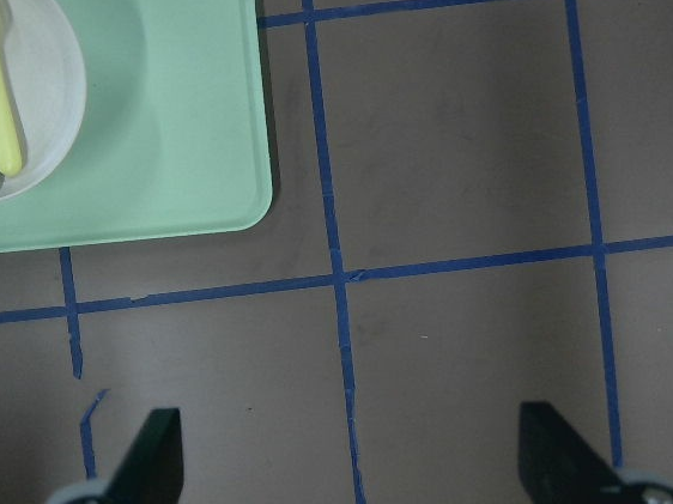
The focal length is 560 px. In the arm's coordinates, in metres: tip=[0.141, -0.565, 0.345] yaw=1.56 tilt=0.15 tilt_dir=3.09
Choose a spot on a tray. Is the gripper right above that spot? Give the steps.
Tray: at (168, 157)
Going straight down, the gripper lands at: (321, 299)
Offset right in the picture ≈ -0.135 m
Offset up in the picture ≈ 0.133 m
Picture right, in the arm's axes = (cos(yaw), sin(yaw)) = (cos(1.56), sin(1.56)) = (0.011, 1.000)
Picture up, in the arm's axes = (-sin(yaw), cos(yaw)) = (-1.000, 0.011)
Move = offset right × picture right + offset up × picture up = -0.135 × (0.011, 1.000) + 0.133 × (-1.000, 0.011) = (-0.134, -0.134) m
New position = tip + move = (0.141, -0.565) + (-0.134, -0.134) = (0.007, -0.699) m
Distance to move = √((-0.134)² + (-0.134)²) = 0.190 m
Lined up (within 0.02 m)? 0.190 ≥ 0.02, so no
